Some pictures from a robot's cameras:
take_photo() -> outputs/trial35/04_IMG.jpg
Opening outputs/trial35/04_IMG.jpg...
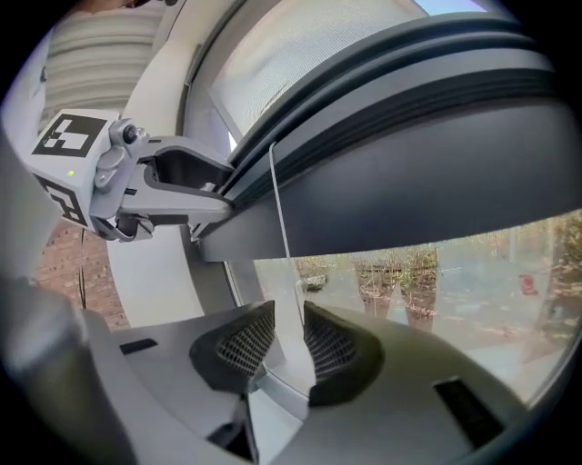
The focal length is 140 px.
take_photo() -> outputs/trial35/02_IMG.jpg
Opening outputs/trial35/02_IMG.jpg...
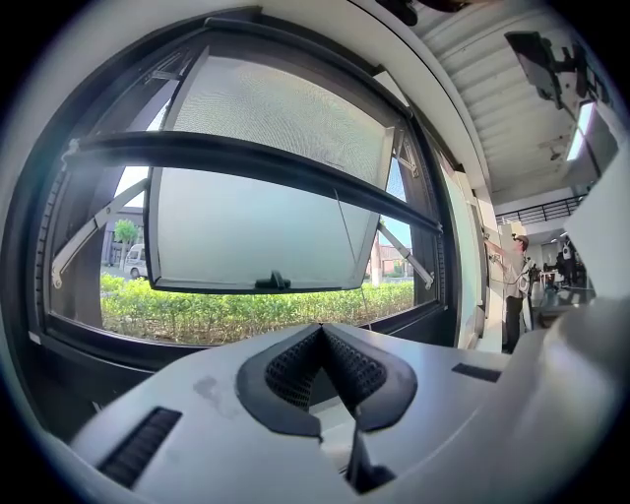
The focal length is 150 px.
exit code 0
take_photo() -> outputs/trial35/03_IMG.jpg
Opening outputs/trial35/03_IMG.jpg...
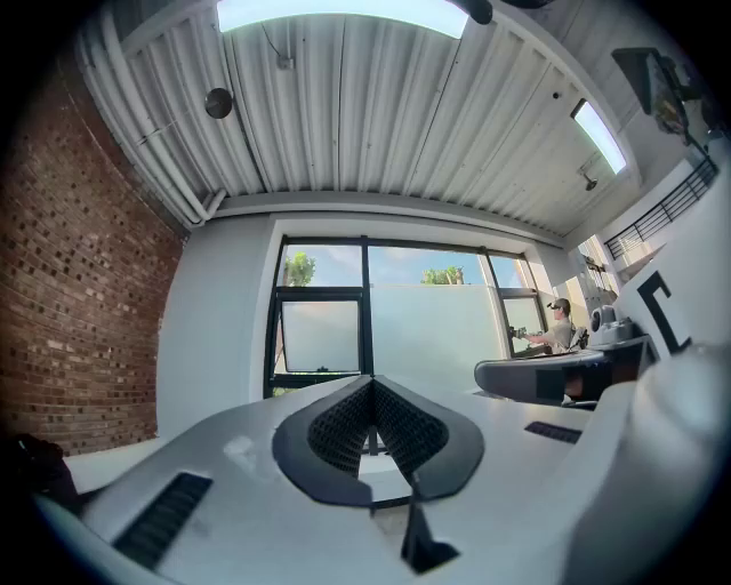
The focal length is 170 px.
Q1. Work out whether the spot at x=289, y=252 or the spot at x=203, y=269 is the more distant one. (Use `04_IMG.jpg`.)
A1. I'd go with the spot at x=203, y=269.

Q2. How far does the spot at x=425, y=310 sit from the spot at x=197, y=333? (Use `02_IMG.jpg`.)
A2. Approximately 136.5 centimeters.

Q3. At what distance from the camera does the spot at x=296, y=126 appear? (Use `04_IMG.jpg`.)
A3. It's 8.0 centimeters away.

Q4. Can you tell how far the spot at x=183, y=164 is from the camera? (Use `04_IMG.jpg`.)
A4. I'd say 11.9 centimeters.

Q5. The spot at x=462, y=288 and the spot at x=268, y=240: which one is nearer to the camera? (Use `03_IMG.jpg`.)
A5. Going with the spot at x=268, y=240.

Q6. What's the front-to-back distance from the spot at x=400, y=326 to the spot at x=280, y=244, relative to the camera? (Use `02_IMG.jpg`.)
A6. I'd say 24.3 centimeters.

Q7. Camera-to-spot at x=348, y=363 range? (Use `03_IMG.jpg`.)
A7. 176.9 centimeters, roughly.

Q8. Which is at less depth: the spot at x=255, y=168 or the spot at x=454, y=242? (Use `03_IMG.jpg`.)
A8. Closer: the spot at x=255, y=168

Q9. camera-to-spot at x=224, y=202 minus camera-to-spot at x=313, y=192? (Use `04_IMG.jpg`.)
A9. By about 2.5 centimeters.

